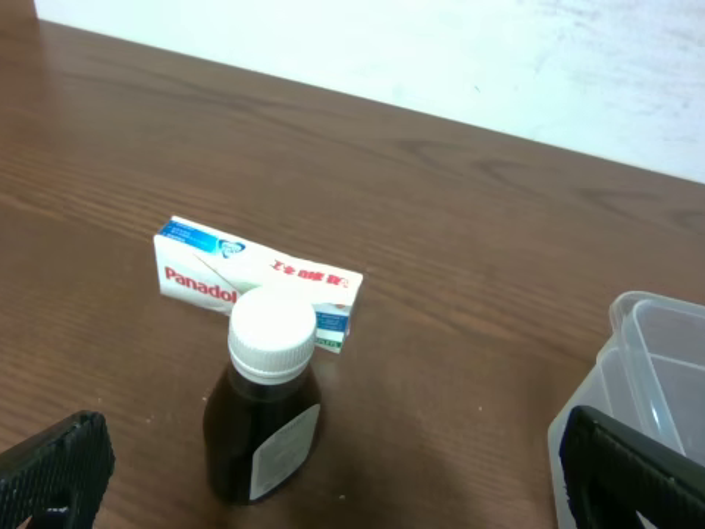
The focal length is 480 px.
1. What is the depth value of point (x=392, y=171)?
~47.7 cm
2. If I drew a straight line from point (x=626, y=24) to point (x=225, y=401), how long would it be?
~54.0 cm
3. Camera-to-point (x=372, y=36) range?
~54.5 cm
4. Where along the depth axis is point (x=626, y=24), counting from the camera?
~49.3 cm
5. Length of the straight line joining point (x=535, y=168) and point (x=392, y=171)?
~17.2 cm
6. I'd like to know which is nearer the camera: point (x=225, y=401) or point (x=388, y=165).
Point (x=225, y=401)
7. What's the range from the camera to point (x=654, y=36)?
~49.6 cm
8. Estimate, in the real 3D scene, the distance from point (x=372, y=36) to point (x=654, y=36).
~28.8 cm
